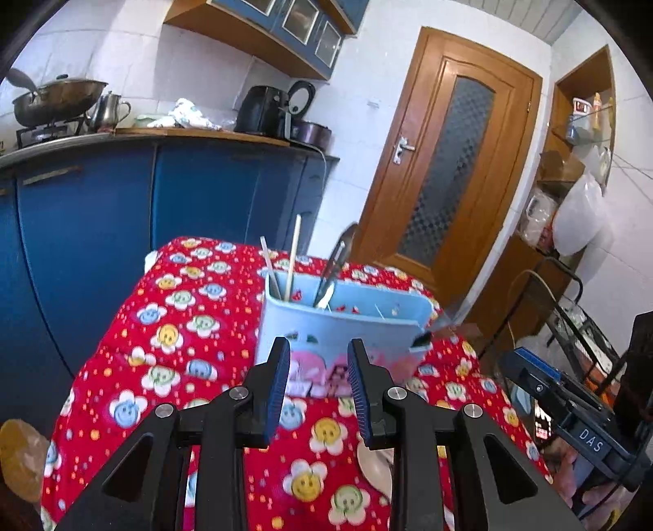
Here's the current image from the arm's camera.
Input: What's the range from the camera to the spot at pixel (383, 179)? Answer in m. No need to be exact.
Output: 1.43 m
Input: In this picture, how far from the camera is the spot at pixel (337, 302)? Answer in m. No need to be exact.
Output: 0.28 m
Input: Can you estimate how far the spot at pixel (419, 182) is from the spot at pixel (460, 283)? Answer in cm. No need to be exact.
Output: 70 cm
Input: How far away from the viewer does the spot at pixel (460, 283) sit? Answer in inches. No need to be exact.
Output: 58 in
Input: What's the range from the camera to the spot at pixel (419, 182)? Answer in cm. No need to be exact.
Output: 136 cm
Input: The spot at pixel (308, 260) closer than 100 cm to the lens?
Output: yes
